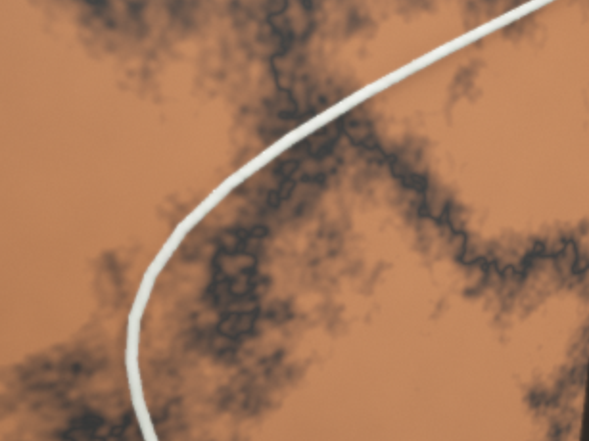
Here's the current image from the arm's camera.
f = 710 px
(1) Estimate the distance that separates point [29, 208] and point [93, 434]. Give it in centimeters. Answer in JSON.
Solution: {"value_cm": 7.1}
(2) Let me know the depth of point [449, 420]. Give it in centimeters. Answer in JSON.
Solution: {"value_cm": 25.7}
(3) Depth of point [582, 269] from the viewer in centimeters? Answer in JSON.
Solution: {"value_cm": 25.8}
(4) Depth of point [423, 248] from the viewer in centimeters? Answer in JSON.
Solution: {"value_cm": 23.9}
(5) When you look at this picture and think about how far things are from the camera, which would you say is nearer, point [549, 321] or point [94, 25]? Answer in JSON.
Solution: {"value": "point [94, 25]"}
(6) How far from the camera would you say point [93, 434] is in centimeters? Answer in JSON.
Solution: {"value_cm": 22.4}
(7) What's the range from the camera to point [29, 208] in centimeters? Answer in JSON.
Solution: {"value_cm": 20.6}
